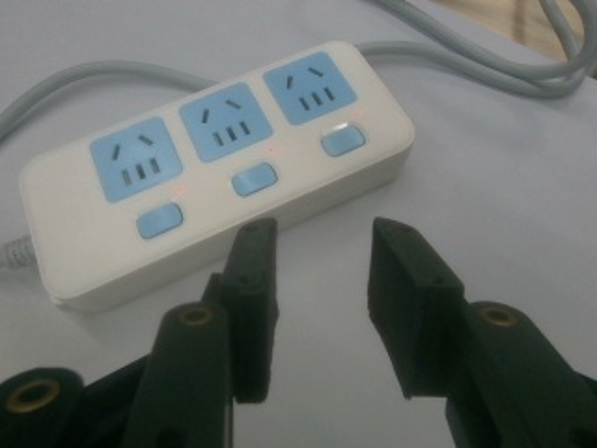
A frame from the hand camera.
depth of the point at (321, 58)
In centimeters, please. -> 19.6
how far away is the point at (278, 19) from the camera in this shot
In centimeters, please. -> 24.9
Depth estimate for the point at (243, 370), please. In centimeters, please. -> 7.5
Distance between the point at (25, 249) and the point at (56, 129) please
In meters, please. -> 0.081
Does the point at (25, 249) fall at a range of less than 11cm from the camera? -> no
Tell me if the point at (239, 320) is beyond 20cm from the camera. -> no
